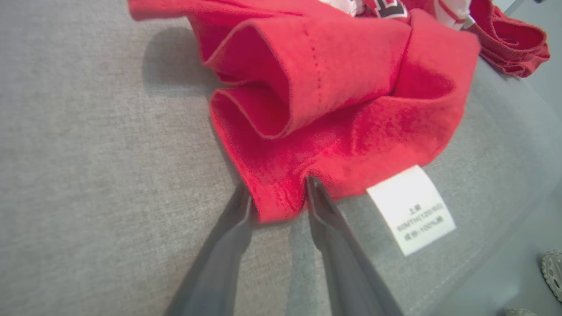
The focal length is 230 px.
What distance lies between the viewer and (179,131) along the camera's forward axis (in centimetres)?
10.1

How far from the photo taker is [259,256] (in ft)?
0.303

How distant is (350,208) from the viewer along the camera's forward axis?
0.378ft

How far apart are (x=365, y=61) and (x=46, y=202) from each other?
5.30 inches

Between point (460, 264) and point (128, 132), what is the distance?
0.639ft

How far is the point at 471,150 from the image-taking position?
0.177 meters

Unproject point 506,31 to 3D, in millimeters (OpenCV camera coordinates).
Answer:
(267, -151, 252)

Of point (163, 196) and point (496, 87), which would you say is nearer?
point (163, 196)

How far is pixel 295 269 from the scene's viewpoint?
3.78 inches

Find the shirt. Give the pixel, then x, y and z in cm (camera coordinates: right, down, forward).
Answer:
[339,83], at (2.5, -3.2, 9.6)

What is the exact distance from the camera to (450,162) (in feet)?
0.532

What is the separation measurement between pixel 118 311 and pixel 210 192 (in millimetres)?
49

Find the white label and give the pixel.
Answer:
[411, 210]

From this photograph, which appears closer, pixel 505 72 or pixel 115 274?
pixel 115 274

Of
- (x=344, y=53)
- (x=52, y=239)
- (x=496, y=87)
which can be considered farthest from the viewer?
(x=496, y=87)

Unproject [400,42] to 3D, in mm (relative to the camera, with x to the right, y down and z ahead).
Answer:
(63, -61, 117)

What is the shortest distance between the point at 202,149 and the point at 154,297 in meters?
0.059

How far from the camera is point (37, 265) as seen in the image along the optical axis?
0.065 m

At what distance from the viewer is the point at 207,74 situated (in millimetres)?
120
